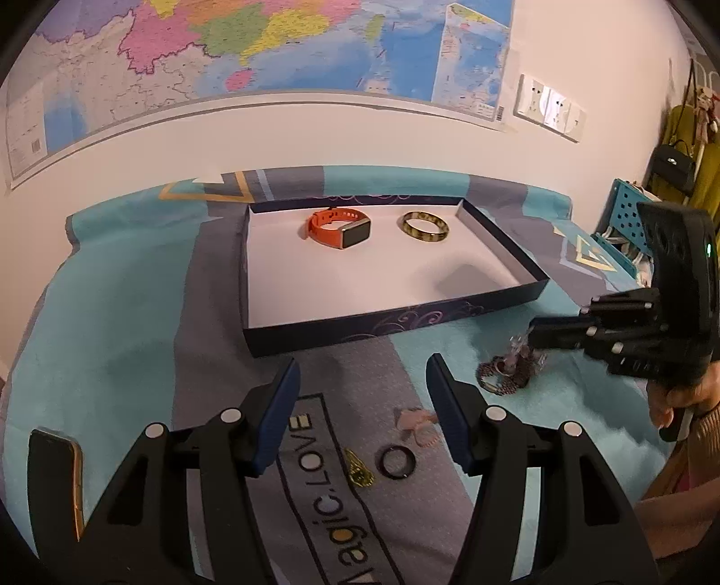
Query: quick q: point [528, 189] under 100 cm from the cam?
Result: Yep
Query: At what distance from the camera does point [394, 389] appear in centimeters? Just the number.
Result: 18.1
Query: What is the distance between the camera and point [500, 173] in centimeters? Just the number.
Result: 45.6
